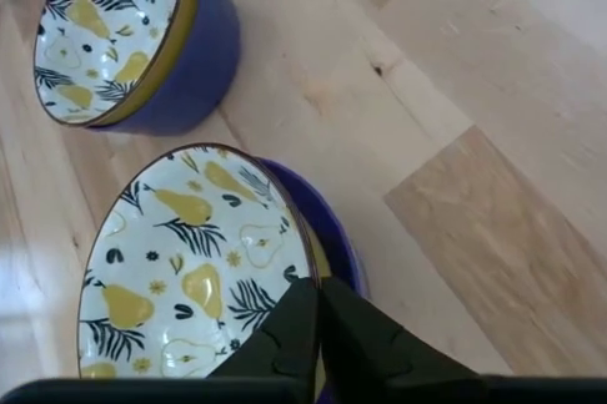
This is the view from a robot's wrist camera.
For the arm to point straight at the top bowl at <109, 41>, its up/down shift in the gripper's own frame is 80 mm up.
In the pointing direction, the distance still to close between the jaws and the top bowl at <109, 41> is 184 mm.
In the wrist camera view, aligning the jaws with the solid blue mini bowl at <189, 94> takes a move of 59 mm to the left and 50 mm up.
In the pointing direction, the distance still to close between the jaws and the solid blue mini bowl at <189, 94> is 122 mm.
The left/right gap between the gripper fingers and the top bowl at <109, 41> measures 121 mm to the left.
